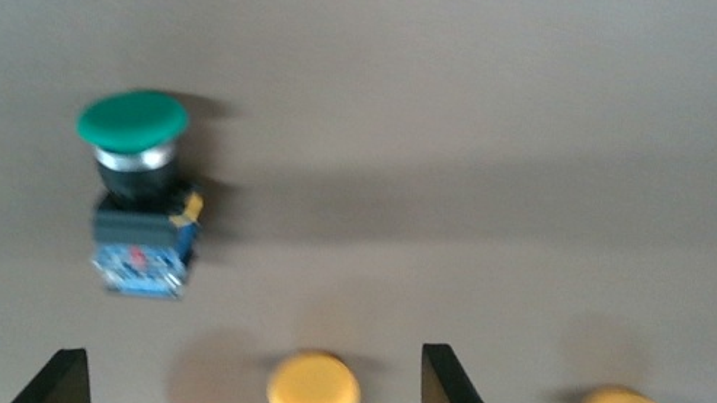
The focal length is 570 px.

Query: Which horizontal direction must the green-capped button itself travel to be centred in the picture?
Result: right
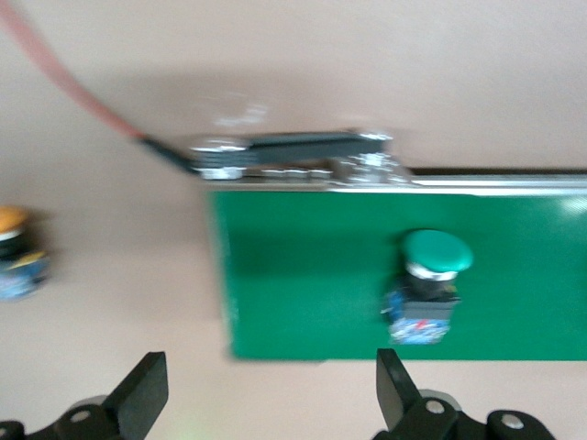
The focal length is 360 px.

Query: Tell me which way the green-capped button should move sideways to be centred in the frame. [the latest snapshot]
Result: left
